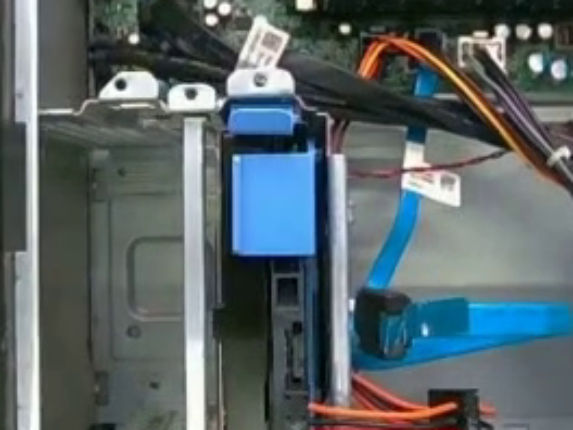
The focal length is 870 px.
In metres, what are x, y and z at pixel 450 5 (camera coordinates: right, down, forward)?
(0.066, -0.085, 0.345)

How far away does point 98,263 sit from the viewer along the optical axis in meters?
0.380

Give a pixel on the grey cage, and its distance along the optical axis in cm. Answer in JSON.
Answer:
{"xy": [142, 296], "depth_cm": 38.0}

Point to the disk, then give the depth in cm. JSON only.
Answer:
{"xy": [272, 211], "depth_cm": 22.3}

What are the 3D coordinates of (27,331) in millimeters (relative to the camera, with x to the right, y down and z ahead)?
(-64, 29, 214)

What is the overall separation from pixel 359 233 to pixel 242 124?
0.169 m

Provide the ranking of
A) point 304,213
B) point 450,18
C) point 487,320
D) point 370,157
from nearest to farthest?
1. point 487,320
2. point 304,213
3. point 450,18
4. point 370,157

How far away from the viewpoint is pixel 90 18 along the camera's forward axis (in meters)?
0.361

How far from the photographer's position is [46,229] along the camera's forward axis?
306 millimetres

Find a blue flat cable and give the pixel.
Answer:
[454,326]

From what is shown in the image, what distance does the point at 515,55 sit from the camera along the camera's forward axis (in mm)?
359

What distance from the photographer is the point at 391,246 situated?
0.312 metres

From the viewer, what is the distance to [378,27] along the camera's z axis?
35.8cm

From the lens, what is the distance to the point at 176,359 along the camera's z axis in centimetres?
38.0

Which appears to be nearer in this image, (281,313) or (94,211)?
(281,313)

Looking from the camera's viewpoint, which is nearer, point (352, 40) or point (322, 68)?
point (322, 68)

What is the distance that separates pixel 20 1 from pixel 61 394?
157 mm

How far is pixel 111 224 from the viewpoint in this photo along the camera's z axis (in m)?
0.379

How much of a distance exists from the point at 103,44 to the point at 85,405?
0.145m

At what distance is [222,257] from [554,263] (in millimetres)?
205
